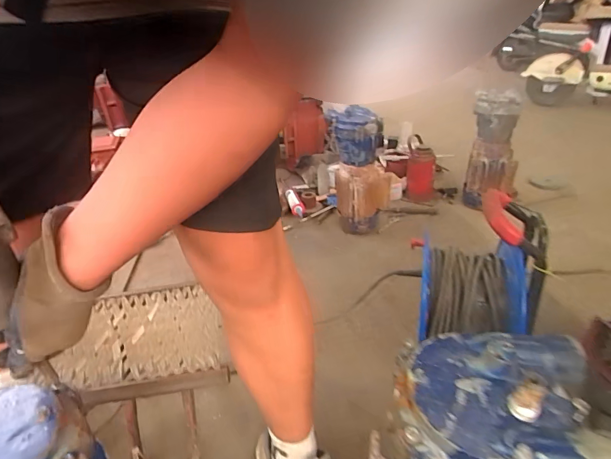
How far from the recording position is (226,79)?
33.4cm

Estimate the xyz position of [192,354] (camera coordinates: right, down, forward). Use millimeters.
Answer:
(-197, 217, 663)

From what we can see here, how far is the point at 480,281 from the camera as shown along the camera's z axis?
2.549 ft

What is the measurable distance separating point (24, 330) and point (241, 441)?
659mm

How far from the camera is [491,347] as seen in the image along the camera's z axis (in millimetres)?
391

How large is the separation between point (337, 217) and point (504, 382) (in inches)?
49.59

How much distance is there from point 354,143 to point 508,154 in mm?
657

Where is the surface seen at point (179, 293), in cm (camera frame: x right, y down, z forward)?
(-25.6, 13.1, 77.9)

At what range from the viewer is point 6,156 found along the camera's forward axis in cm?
48.5

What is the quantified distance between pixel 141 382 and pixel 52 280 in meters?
0.363

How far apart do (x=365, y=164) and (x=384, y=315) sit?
0.584 meters

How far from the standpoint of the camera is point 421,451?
1.139ft

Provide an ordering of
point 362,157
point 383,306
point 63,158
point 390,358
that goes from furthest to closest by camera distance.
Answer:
point 362,157 > point 383,306 > point 390,358 > point 63,158

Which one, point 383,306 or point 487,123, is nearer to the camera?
point 383,306

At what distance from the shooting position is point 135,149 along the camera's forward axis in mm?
349

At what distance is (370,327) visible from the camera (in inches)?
43.08

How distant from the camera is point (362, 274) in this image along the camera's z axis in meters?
1.411

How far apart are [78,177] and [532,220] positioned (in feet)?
2.709

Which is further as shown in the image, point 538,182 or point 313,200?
point 538,182

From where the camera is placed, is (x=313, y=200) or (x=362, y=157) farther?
(x=313, y=200)

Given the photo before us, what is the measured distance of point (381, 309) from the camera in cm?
114.1

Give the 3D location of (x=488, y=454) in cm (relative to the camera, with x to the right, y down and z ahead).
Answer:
(15.2, 18.7, 31.7)

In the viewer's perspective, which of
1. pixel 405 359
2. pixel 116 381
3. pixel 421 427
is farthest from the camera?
pixel 116 381
